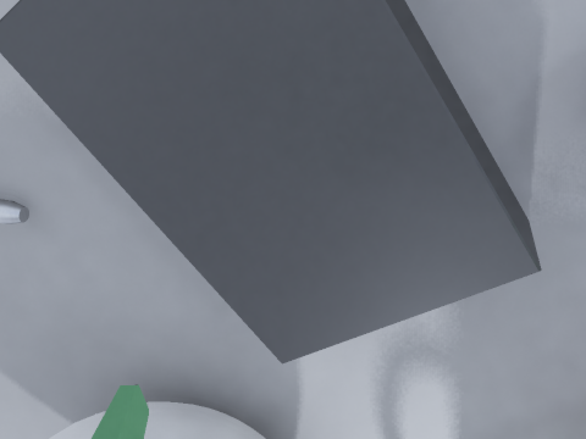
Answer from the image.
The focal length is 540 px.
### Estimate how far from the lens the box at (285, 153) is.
184 millimetres.

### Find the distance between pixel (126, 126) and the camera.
193 millimetres.

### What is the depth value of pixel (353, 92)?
167 millimetres.

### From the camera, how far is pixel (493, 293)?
238 millimetres.

